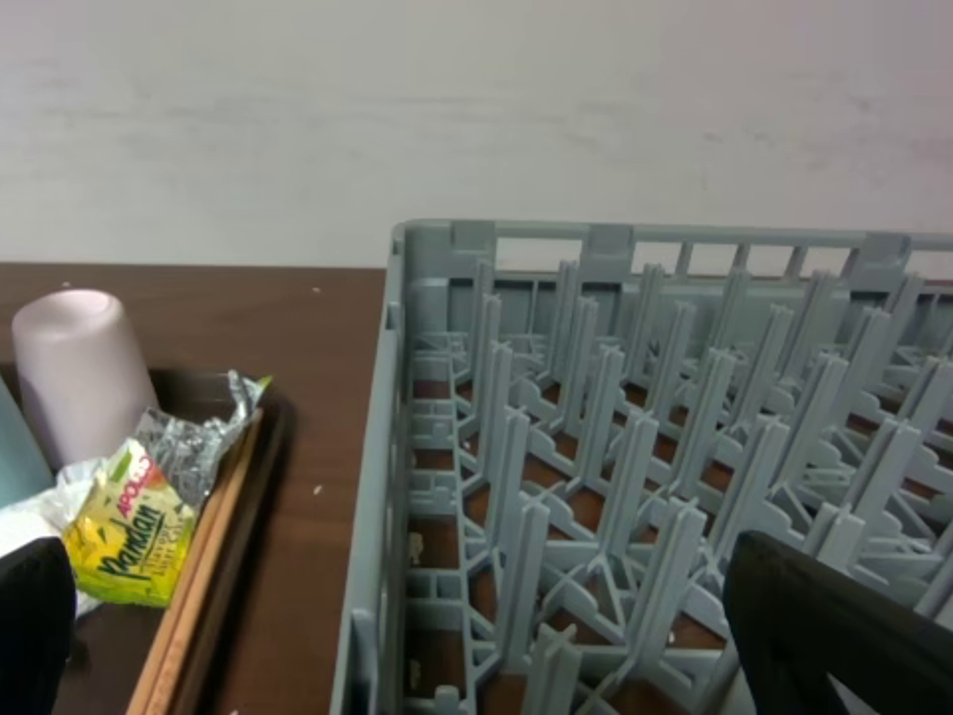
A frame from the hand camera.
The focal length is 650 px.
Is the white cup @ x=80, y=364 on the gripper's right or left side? left
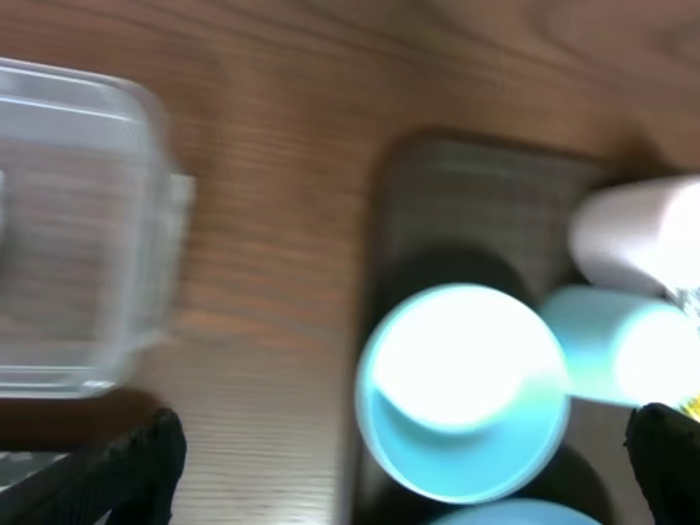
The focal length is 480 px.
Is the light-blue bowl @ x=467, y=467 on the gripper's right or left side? right
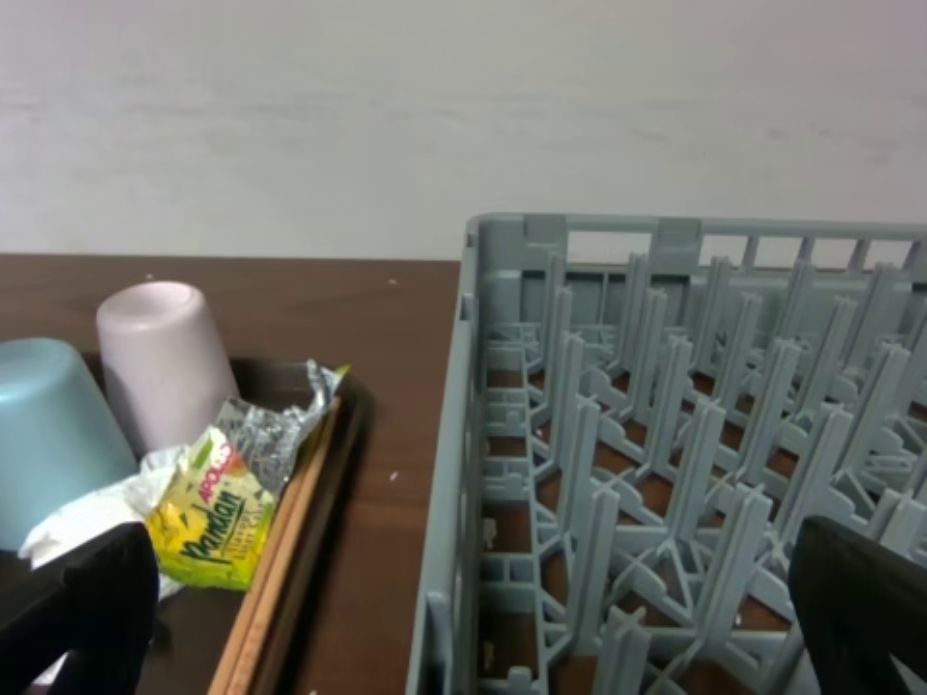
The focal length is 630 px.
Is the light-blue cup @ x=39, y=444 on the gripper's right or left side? left
